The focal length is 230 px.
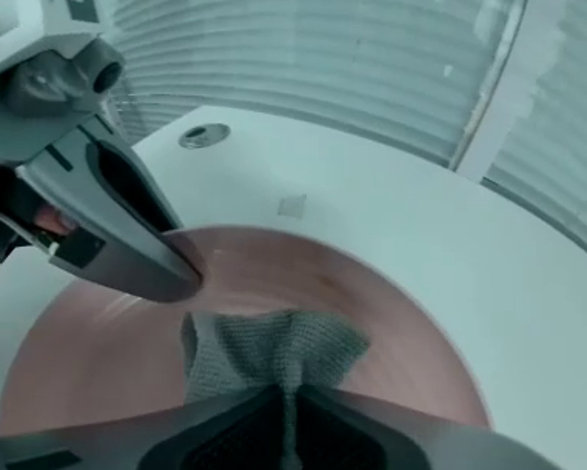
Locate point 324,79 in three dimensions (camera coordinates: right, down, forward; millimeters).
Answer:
(38, -197, 270)

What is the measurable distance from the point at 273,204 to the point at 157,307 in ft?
0.385

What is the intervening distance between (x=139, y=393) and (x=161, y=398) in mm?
14

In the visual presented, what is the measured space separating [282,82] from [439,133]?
0.214m

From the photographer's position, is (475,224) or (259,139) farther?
(259,139)

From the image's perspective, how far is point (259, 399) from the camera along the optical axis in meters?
0.088

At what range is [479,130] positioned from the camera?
196 millimetres

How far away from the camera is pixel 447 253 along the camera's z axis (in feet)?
0.527

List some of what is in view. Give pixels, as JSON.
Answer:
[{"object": "grey mesh cloth", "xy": [264, 349]}]

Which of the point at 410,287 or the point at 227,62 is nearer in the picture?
the point at 410,287

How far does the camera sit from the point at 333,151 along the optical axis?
0.811 ft

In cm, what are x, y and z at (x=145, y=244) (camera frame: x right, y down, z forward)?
(-6.7, 0.3, 9.5)

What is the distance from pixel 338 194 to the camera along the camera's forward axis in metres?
0.201

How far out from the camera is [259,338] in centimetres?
11.1

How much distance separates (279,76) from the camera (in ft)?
0.966

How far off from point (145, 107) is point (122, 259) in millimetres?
561

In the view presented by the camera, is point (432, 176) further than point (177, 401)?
Yes

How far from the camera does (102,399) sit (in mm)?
92
